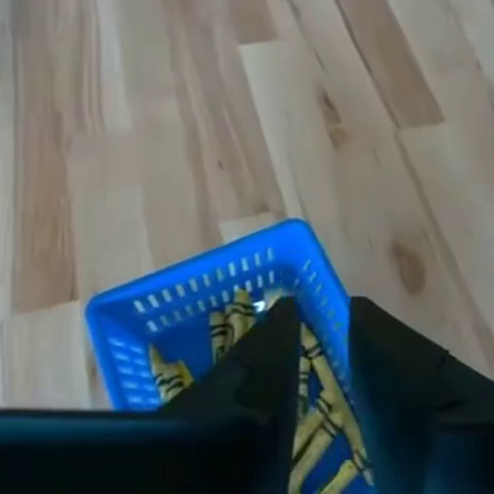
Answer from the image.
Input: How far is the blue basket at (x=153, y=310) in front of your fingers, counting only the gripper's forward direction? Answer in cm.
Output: About 11.4 centimeters
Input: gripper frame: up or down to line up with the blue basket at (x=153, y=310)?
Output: Down
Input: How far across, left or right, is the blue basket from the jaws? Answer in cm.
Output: Left 7.8 centimeters
